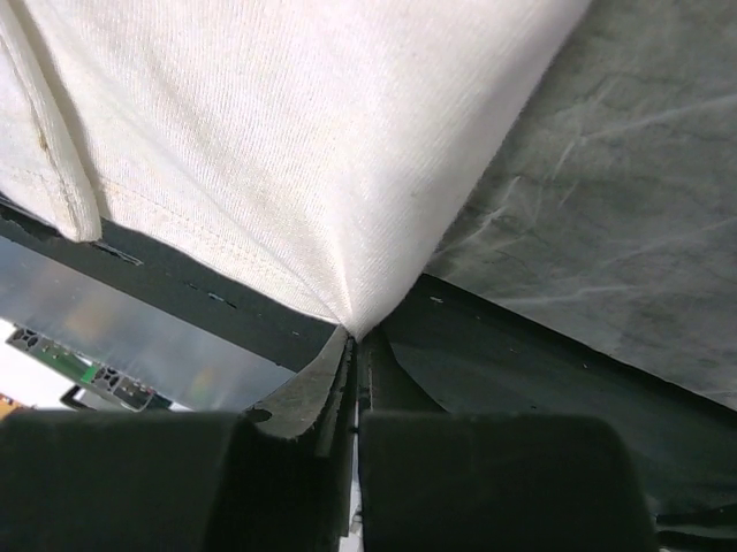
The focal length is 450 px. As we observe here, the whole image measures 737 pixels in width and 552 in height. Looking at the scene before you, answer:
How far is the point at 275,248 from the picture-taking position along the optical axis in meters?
0.12

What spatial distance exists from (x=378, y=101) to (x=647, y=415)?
0.12 metres

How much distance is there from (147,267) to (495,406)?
5.67 inches

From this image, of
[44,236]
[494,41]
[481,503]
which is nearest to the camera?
[481,503]

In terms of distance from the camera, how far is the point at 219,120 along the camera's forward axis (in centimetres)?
8.9

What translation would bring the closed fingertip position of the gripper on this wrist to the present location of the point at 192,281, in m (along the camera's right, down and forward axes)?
(-0.064, -0.016, 0.021)

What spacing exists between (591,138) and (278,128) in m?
0.06

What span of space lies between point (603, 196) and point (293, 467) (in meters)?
0.06

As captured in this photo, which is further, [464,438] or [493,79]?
[493,79]

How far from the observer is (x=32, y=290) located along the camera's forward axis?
0.32 m

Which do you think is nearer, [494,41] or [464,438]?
[464,438]

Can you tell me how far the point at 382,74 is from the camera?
66 mm

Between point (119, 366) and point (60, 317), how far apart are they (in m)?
0.14

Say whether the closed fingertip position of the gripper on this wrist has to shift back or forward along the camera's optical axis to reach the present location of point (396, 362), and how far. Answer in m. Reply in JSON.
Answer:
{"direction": "back", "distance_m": 0.045}

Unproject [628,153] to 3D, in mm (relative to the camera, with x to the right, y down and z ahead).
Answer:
(37, -18, 66)

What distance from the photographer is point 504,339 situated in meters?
0.12

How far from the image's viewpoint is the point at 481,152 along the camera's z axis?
0.238 ft

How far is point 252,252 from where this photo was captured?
0.421 feet

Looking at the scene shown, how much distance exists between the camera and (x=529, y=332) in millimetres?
117

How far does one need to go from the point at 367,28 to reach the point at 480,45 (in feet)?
0.05

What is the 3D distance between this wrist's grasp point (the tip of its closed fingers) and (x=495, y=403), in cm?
5.7

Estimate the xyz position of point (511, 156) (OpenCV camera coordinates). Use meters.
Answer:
(0.022, -0.019, 0.075)

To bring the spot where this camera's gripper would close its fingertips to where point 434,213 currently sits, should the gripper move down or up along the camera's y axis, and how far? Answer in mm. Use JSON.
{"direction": "up", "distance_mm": 30}

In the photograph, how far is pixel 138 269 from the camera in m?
0.19

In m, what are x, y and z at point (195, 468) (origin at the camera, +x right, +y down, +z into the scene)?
(-0.013, 0.014, 0.031)

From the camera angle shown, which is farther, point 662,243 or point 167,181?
point 167,181

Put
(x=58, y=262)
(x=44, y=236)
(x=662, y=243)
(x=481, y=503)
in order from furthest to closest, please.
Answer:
(x=58, y=262)
(x=44, y=236)
(x=662, y=243)
(x=481, y=503)
